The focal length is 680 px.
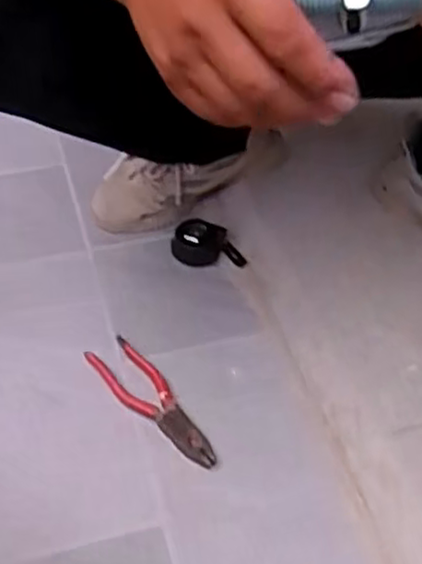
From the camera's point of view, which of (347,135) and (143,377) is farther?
(347,135)

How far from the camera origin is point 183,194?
0.933 meters

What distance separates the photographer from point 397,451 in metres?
0.688

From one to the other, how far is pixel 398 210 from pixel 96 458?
1.687 feet

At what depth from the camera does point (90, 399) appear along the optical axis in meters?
0.733

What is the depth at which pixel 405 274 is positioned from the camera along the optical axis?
2.805 ft

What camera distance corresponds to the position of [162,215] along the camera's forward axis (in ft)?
2.994

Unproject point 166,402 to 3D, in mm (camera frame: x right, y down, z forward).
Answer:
(-48, 131, 727)

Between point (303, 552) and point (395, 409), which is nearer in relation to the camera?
point (303, 552)

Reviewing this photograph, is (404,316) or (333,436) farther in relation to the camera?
(404,316)

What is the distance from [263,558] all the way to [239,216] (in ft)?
1.535

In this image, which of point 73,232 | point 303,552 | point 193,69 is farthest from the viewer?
point 73,232

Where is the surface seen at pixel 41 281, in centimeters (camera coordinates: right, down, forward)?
(-21.4, 0.1, 85.9)

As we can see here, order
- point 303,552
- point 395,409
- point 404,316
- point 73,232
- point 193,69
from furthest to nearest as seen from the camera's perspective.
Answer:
point 73,232 > point 404,316 > point 395,409 > point 303,552 > point 193,69

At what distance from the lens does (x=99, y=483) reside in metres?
0.671

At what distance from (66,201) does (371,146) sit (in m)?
0.414

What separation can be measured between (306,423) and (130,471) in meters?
0.197

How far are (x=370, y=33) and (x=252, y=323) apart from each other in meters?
0.353

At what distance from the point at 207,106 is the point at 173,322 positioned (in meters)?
0.442

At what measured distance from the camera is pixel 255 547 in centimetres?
63.1

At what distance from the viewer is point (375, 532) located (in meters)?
0.643

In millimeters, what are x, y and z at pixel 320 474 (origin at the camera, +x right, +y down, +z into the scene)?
(112, 198, 685)

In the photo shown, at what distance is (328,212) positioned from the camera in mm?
928
